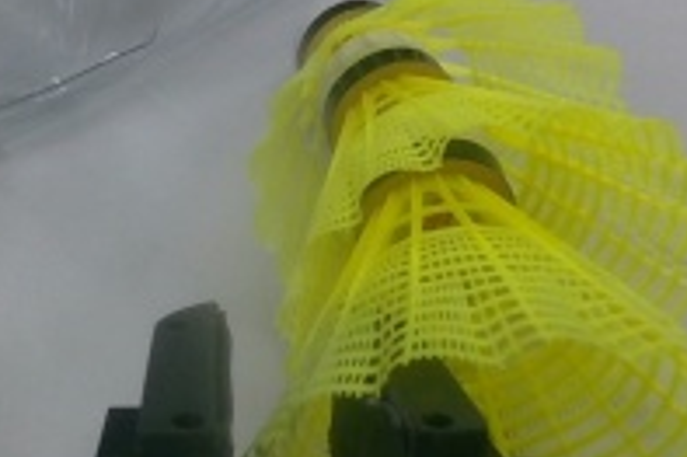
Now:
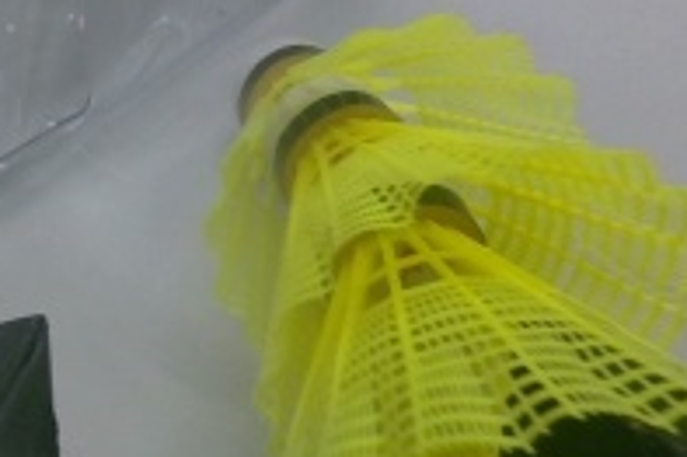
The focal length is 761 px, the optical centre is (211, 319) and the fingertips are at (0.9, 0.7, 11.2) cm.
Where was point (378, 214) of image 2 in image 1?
[409, 157]
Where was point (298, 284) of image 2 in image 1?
[328, 218]
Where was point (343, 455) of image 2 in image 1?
[340, 363]
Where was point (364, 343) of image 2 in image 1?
[377, 275]
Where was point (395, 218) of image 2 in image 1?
[424, 161]
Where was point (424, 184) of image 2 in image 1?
[455, 133]
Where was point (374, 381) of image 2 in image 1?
[379, 306]
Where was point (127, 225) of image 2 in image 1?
[176, 157]
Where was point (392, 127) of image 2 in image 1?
[441, 84]
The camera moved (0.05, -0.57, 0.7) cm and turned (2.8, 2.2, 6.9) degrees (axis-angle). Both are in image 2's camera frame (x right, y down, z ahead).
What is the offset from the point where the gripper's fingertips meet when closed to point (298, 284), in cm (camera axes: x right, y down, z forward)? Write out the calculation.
Same point in image 1: (328, 218)
Lens distortion: small
Without the rotation = (328, 218) rotated by (-2.8, -2.2, -6.9) degrees = (287, 245)
Disparity in y = 245 - 284 = -39 px
Pixels from centre = 245 - 319 = -74 px
Depth = (focal length * move down - pixels from centre * move ahead) / disparity = (761 * (-0.57) - (-74) * 0.7) / (-39) = (-433.77 - (-51.8)) / (-39) = -381.97 / (-39) = 9.8 cm
Right of the camera = (x - centre x) * depth / focal length = (298 - 211) * 9.8 / 761 = 1.1 cm
Down from the camera = (y - centre y) * depth / focal length = (284 - 319) * 9.8 / 761 = -0.5 cm
Offset = (right, down, depth) - fingertips = (1.1, -0.5, 9.8) - (0.9, 0.7, 11.2) = (0.2, -1.2, -1.4) cm
Is that point where the fingertips would close? maybe
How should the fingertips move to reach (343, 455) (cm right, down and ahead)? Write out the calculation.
Same point in image 1: (340, 363)
Lens distortion: small
Without the rotation = (340, 363) rotated by (-2.8, -2.2, -6.9) degrees = (317, 386)
Disparity in y = 386 - 455 = -69 px
Pixels from centre = 386 - 319 = 67 px
Depth = (focal length * move down - pixels from centre * move ahead) / disparity = (761 * (-0.57) - 67 * 0.7) / (-69) = (-433.77 - 46.9) / (-69) = -480.67 / (-69) = 7.0 cm
Right of the camera = (x - centre x) * depth / focal length = (343 - 211) * 7.0 / 761 = 1.2 cm
Down from the camera = (y - centre y) * depth / focal length = (455 - 319) * 7.0 / 761 = 1.3 cm
Offset = (right, down, depth) - fingertips = (1.2, 1.3, 7.0) - (0.9, 0.7, 11.2) = (0.3, 0.6, -4.2) cm
Is that point where the fingertips would close? maybe
